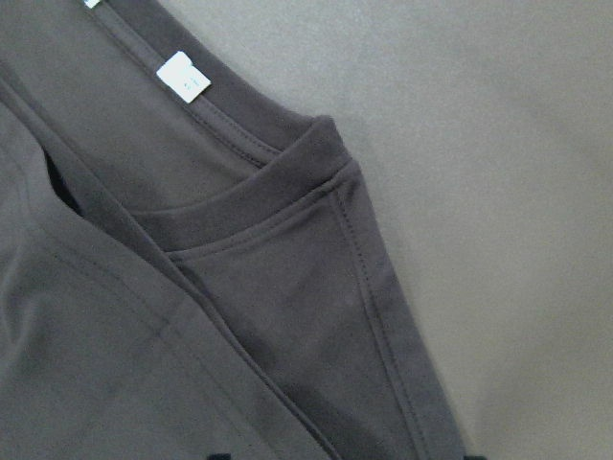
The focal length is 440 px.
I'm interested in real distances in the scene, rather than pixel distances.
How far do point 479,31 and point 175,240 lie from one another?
0.440 feet

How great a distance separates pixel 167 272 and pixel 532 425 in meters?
0.140

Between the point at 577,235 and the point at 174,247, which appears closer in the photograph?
the point at 577,235

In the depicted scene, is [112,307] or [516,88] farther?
[112,307]

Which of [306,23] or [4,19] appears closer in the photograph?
[306,23]

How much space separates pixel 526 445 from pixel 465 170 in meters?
0.095

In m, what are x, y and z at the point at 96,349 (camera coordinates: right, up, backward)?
(-0.083, -0.047, -0.173)

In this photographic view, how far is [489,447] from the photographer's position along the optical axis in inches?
5.91

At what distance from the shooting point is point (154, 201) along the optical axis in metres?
0.173

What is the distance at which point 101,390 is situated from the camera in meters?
0.172

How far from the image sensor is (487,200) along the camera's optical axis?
0.502 feet

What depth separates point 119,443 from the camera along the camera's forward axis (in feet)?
0.558

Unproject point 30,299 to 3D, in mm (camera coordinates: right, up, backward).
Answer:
(-112, -29, -178)

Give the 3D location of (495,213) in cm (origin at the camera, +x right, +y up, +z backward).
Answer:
(6.5, 0.5, -15.2)

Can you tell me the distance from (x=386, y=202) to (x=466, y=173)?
29 millimetres

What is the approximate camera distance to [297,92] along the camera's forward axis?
166mm

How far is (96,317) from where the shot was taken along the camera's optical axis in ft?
0.570

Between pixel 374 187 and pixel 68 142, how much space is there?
0.124m

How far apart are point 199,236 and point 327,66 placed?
79 millimetres

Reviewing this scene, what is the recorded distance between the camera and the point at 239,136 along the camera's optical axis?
0.167m

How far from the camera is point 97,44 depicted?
179 millimetres
